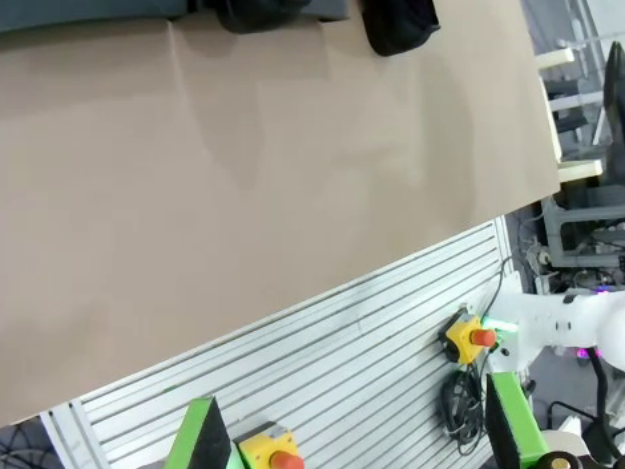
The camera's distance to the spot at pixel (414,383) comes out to 91.1 cm.
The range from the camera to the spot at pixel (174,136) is 50.5 cm.
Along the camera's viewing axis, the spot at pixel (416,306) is 92.0 cm out.
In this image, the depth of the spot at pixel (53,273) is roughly 42.1 cm.
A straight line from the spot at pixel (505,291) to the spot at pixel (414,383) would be 32.9 cm long.
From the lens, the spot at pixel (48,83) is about 42.1 cm away.
